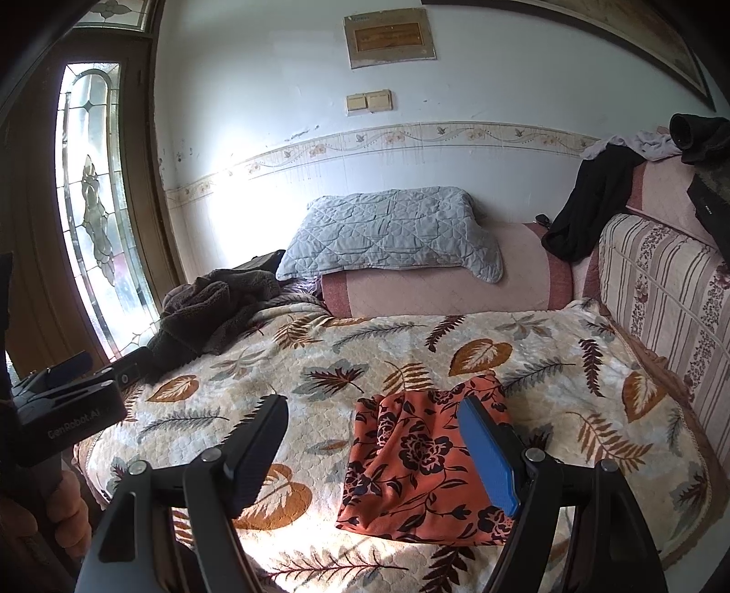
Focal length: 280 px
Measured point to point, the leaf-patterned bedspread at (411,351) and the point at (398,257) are 257 mm apart.
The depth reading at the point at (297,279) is 967 mm.
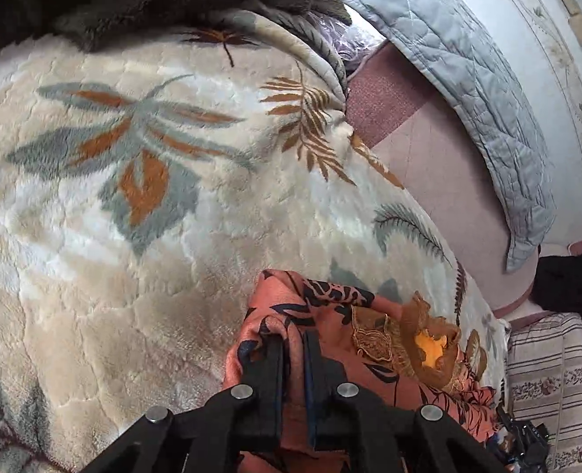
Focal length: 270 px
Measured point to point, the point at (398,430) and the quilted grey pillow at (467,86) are 402 mm apart.
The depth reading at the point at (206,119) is 183 mm.
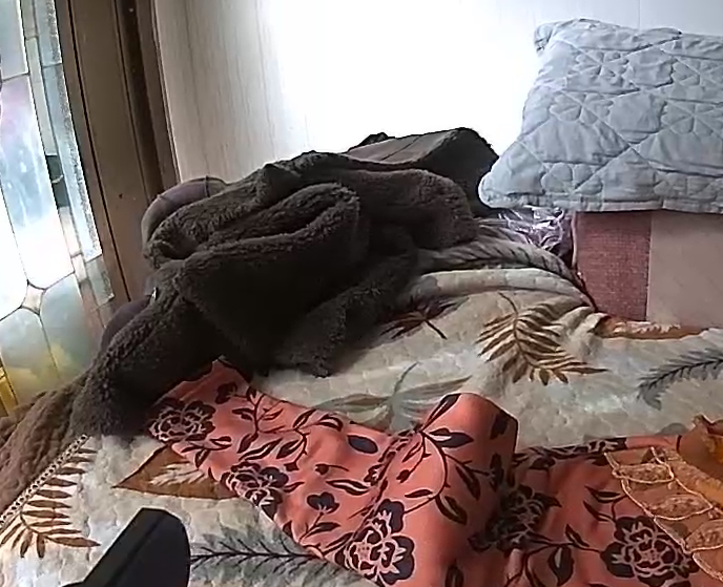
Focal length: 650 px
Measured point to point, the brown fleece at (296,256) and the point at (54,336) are 660 mm apart.
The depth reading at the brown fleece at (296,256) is 705 mm.
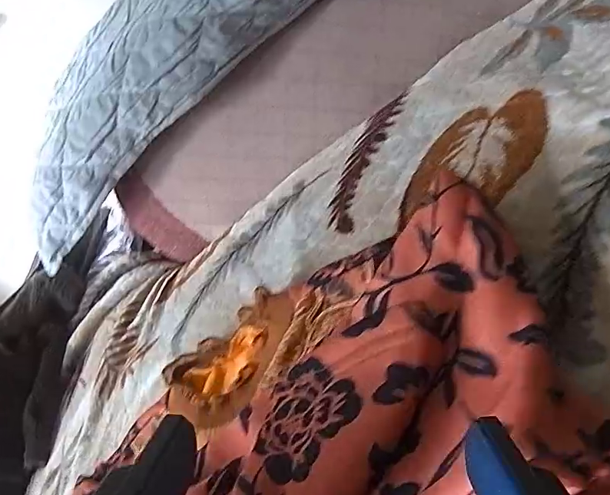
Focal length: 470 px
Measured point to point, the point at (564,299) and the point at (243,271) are 327 mm apart.
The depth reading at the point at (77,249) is 779 mm.
